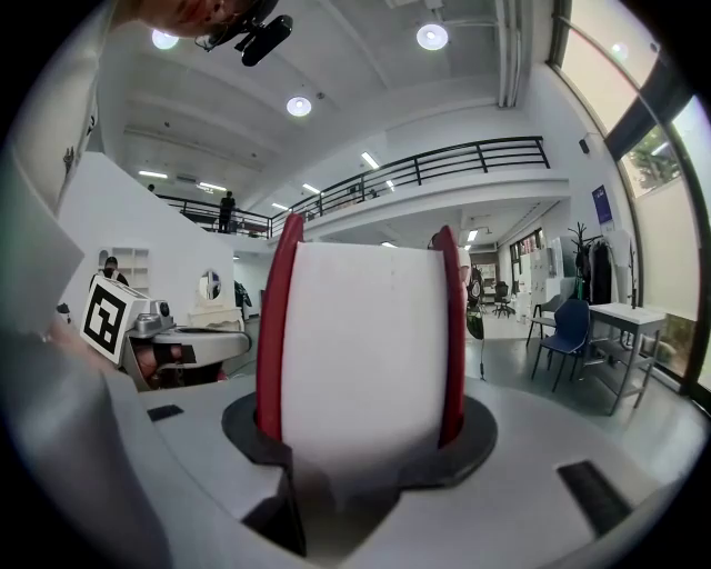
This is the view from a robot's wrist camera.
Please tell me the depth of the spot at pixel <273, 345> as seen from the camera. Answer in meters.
0.10
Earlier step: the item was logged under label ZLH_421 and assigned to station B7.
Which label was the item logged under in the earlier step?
ZLH_421
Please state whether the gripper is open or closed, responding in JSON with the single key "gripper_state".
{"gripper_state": "open"}
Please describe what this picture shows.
A fisheye view shows a gripper with red-edged fingers around a white object in a bright, white-walled room with an upper railed walkway, large windows and some furniture.
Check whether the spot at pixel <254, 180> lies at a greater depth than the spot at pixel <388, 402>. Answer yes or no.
Yes
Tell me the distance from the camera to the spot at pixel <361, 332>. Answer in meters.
0.11
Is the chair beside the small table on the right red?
No, it is blue.
